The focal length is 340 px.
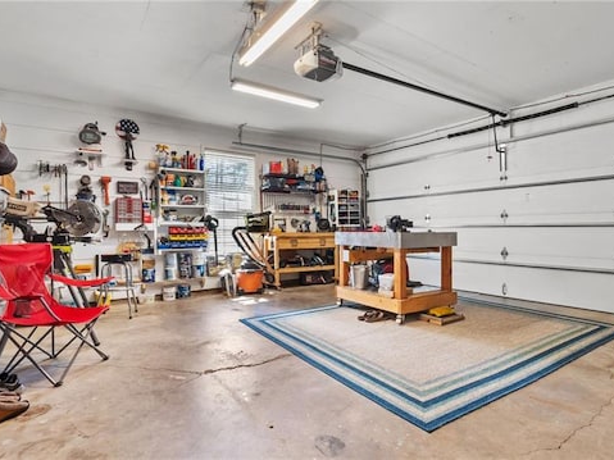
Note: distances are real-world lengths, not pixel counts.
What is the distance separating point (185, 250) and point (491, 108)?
17.7ft

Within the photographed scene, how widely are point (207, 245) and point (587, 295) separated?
5.63 metres

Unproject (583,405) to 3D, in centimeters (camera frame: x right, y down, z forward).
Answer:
(163, 103, 204)

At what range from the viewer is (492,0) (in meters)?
2.87

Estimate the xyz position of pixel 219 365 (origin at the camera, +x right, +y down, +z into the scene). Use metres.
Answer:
(-0.68, 1.06, 2.67)

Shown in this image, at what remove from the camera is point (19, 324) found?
7.43ft

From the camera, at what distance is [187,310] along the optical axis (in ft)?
15.1

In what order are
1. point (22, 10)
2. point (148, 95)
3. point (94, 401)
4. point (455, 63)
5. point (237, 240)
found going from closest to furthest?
1. point (94, 401)
2. point (22, 10)
3. point (455, 63)
4. point (148, 95)
5. point (237, 240)

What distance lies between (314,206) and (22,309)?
5.59m

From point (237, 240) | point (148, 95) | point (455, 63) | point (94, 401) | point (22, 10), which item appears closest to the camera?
point (94, 401)

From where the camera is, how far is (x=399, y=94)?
4905mm

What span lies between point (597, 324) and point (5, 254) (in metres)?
5.66

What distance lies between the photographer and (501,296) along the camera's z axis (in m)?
5.40

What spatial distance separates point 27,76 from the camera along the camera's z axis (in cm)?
414

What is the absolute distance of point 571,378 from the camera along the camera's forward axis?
7.91 feet

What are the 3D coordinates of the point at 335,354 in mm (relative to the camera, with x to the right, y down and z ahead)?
(232, 1038, 2874)

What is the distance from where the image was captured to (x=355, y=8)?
292 cm

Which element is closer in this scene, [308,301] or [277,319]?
[277,319]

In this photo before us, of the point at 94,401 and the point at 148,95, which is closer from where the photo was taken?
the point at 94,401

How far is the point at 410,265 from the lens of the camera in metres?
6.95

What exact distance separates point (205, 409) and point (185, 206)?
4.33 meters

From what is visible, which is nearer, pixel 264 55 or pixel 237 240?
pixel 264 55

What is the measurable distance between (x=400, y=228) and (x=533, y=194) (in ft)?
8.70
